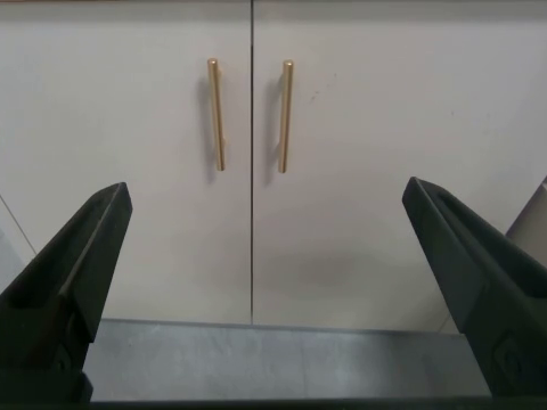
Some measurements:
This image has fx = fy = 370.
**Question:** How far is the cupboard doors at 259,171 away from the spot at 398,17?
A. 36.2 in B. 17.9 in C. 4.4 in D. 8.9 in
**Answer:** D.

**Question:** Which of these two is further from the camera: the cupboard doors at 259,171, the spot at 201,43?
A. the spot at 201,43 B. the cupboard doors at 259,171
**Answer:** B.

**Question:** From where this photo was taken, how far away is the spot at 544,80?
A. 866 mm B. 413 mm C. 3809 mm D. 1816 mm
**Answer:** B.

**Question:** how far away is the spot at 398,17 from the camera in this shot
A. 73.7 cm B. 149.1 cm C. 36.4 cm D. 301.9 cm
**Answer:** C.

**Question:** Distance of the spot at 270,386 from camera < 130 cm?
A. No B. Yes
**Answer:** B.

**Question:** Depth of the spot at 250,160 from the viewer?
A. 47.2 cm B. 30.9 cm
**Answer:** A.

